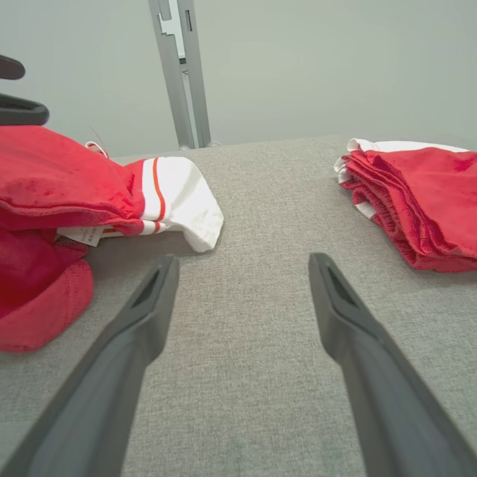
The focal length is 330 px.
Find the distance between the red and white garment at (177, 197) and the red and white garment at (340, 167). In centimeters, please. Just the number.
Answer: 17.3
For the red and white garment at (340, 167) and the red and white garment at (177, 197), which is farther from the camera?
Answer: red and white garment at (340, 167)
